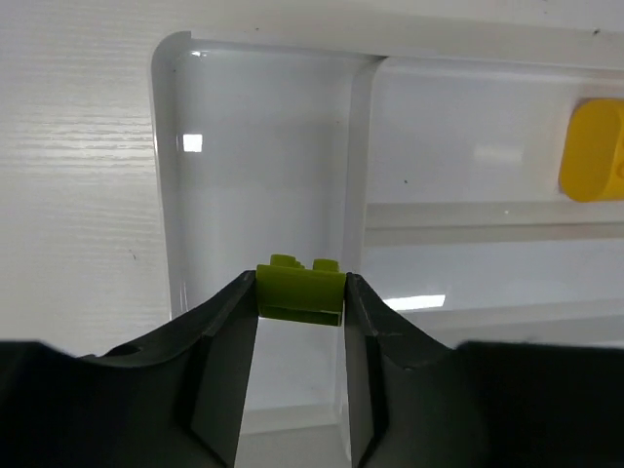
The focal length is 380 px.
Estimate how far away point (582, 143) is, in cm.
24.1
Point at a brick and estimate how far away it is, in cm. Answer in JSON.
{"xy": [301, 291], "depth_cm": 13.9}
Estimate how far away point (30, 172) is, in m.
0.209
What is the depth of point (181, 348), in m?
0.074
